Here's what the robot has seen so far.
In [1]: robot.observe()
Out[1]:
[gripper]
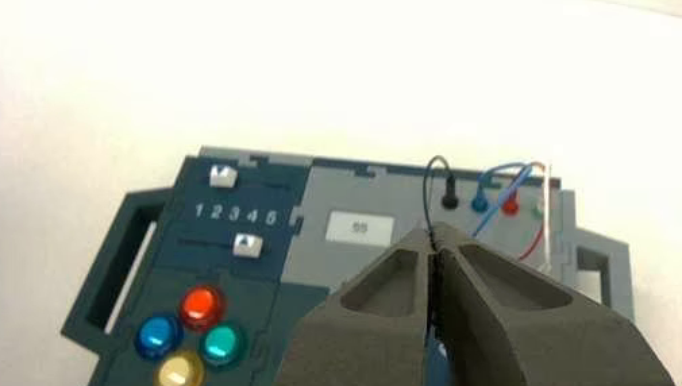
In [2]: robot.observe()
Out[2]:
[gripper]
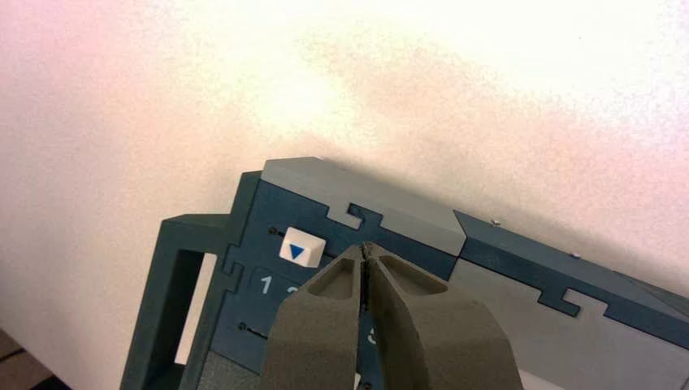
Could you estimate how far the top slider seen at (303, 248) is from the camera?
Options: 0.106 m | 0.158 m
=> 0.158 m
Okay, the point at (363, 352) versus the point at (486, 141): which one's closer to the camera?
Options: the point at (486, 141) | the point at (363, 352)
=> the point at (363, 352)
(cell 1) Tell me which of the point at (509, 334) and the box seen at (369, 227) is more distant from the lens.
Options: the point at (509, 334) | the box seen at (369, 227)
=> the box seen at (369, 227)
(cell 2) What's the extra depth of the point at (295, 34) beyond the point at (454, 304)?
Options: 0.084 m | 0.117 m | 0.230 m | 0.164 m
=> 0.164 m
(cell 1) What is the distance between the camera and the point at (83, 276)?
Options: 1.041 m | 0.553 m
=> 0.553 m
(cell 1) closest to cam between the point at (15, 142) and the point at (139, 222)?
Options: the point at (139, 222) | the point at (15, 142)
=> the point at (139, 222)
